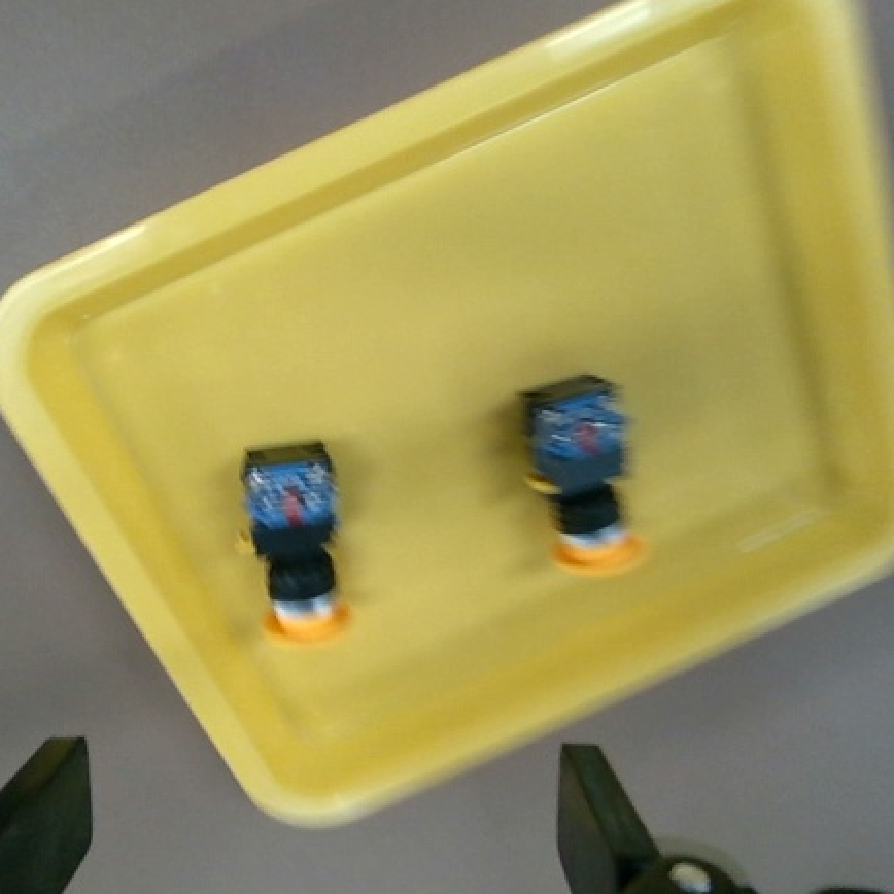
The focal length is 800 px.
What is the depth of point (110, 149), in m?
0.285
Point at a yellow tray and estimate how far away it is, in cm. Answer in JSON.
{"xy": [639, 200], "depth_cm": 31.6}
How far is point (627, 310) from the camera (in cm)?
33.0
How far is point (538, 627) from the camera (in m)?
0.375
